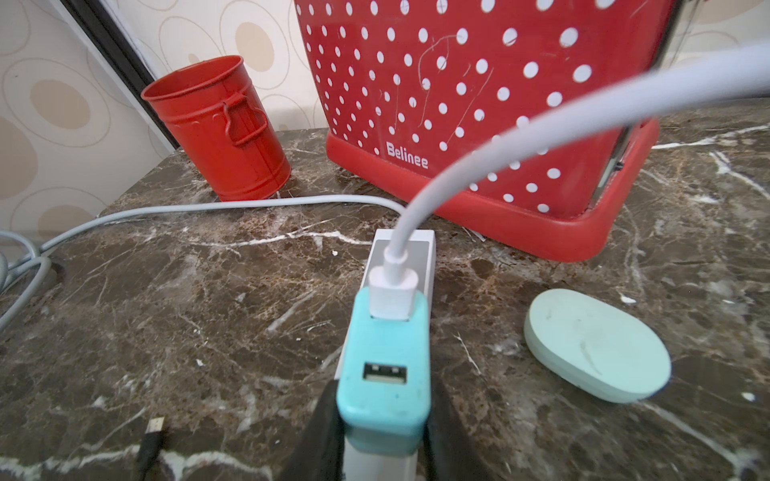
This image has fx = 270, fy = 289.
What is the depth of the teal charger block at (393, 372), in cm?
7.8
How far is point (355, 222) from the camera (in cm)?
25.7
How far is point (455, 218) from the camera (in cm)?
20.9
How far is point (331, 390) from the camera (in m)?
0.085
